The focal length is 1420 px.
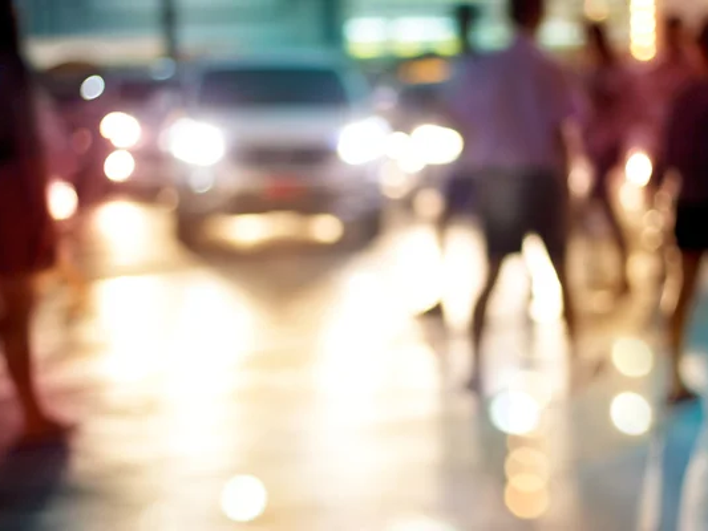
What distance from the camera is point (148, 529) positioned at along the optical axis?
5299 millimetres

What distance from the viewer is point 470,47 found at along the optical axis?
8708 millimetres

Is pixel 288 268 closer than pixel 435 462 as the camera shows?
No

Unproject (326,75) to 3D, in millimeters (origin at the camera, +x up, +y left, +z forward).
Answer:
(1930, 282, 14412)

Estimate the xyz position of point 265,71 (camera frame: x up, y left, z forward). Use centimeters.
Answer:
(199, 91, 1453)

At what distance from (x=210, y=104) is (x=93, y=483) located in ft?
27.5

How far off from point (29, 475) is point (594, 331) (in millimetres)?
4207

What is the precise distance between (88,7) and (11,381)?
121 feet

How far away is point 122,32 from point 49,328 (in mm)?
34794

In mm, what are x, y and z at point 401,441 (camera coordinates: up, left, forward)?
(-810, -220, 6552)

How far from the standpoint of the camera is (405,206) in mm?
17145

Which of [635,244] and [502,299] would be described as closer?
[502,299]

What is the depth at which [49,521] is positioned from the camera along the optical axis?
540 cm

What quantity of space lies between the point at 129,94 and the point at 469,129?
46.5ft

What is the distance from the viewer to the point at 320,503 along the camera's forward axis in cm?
560

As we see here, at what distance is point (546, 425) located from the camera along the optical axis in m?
6.74

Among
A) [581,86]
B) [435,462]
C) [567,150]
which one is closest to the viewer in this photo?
[435,462]

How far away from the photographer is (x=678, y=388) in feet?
22.9

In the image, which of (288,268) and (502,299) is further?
(288,268)

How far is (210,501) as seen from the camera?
563cm

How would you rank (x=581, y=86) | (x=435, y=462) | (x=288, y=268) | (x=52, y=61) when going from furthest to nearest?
(x=52, y=61), (x=288, y=268), (x=581, y=86), (x=435, y=462)

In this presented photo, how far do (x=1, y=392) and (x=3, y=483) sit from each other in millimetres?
1902

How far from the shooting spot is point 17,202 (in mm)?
6544
